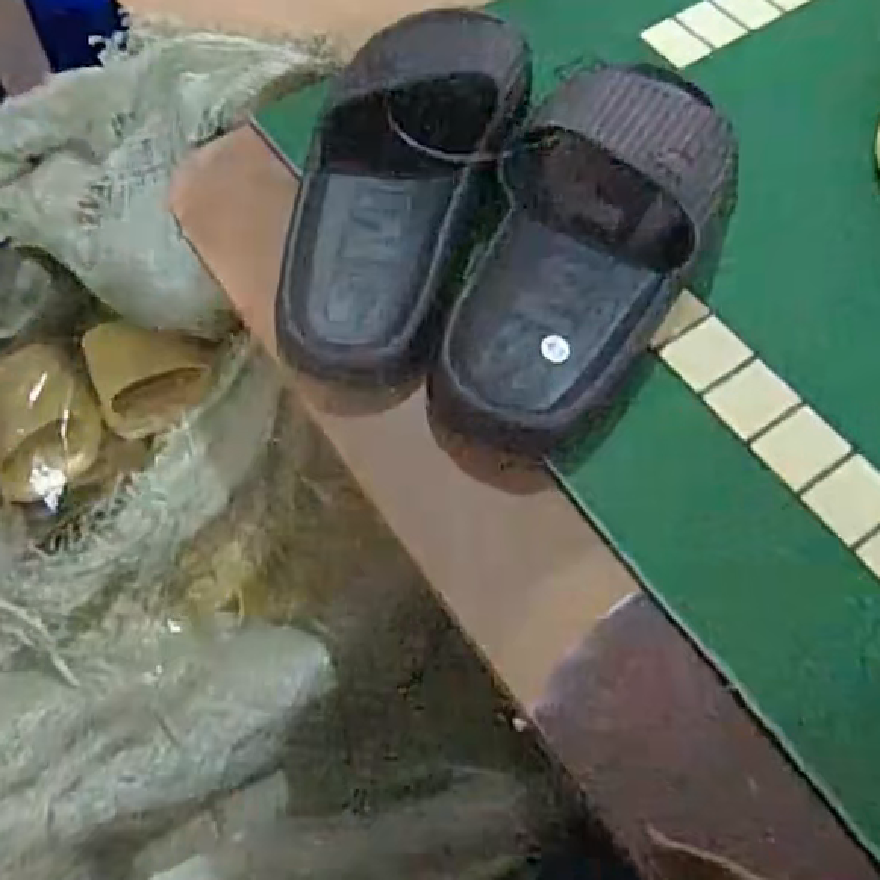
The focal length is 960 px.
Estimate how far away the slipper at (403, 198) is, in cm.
50.1
